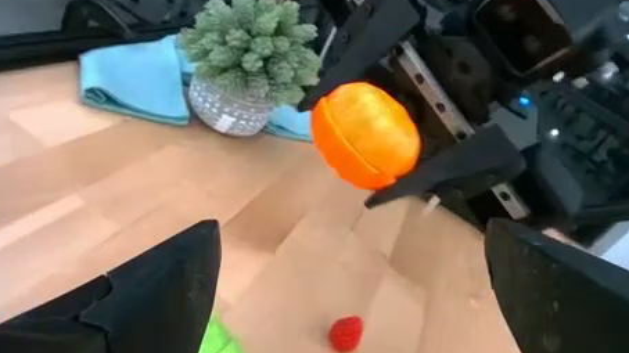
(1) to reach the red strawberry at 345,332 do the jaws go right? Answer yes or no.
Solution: yes
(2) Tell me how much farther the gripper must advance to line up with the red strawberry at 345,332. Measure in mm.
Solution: 163 millimetres ahead.
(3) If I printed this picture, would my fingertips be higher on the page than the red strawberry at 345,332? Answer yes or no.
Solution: Yes.
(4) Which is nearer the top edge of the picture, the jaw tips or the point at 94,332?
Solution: The jaw tips are closer to the top edge than the point at 94,332.
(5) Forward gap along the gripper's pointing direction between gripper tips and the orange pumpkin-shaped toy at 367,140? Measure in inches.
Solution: Estimated 3.9 inches.
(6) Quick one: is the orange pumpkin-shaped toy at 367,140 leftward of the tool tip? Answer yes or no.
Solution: no
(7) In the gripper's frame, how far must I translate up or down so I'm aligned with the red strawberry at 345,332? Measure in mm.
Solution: Move the gripper 165 millimetres down.
